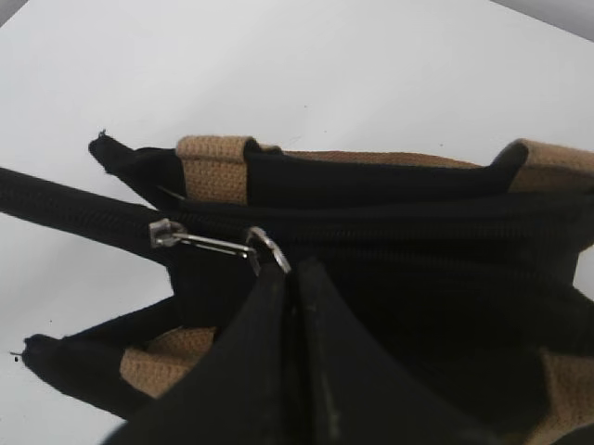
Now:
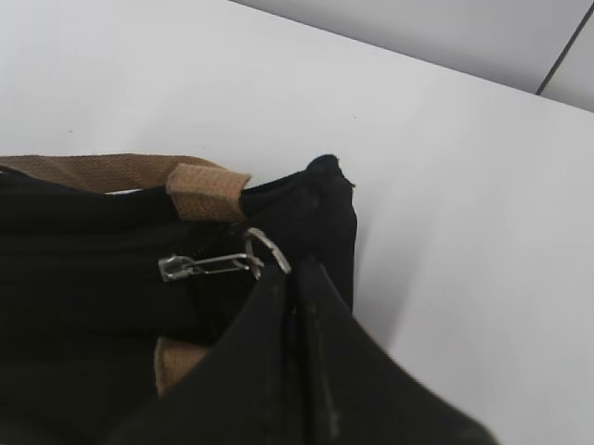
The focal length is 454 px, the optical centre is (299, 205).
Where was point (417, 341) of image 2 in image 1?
out of view
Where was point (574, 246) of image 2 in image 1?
out of view
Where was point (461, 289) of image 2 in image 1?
out of view
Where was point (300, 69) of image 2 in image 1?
[539, 69]
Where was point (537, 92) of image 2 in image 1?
out of view
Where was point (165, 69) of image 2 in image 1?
[385, 50]
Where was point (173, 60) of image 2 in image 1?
[394, 42]
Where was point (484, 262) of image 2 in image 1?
out of view
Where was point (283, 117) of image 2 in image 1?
[514, 118]
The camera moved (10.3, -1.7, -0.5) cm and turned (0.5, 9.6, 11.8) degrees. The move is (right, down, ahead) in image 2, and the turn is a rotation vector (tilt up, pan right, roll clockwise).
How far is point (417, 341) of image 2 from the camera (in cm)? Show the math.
Match in image 1: out of view, so can't triangulate
Estimated depth ≈ 29.4 cm
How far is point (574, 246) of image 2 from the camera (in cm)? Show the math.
Match in image 1: out of view, so can't triangulate
Estimated depth ≈ 31.3 cm
